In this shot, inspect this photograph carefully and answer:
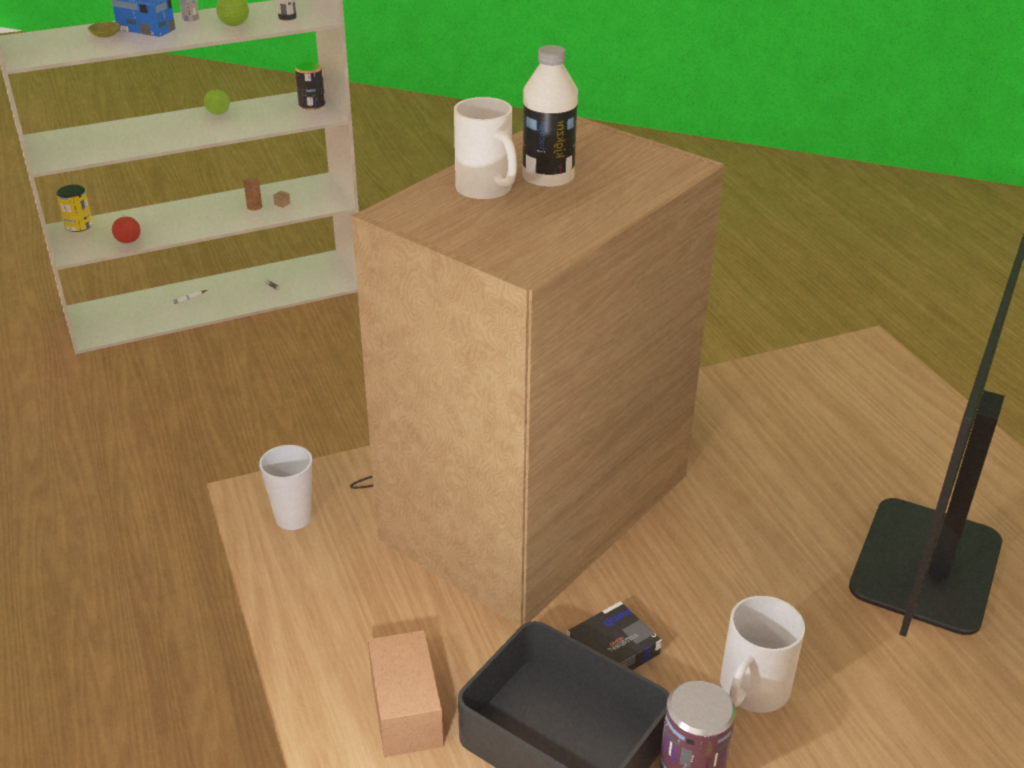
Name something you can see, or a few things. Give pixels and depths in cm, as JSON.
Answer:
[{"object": "mug", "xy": [484, 148], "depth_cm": 133.4}]

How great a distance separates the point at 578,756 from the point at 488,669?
0.142 m

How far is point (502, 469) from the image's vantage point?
1372mm

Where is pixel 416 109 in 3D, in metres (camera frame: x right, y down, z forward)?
(-0.373, -1.072, 4.576)

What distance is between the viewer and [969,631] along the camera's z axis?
1490 millimetres

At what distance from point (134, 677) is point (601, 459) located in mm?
1271

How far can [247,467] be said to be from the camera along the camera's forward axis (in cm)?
281.9

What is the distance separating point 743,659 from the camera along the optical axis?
1.340 m

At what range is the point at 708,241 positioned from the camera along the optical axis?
149.5 cm

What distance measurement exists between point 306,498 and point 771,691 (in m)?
0.670

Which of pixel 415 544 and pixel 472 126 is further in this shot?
pixel 415 544

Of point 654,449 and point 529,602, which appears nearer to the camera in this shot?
point 529,602

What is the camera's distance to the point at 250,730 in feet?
7.222

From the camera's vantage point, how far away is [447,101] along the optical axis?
4.642m

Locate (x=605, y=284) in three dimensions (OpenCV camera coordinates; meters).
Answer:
(0.106, -0.113, 1.325)

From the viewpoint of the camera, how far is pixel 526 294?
120.8 cm

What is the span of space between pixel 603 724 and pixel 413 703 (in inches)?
9.03

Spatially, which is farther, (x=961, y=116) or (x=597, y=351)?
(x=961, y=116)
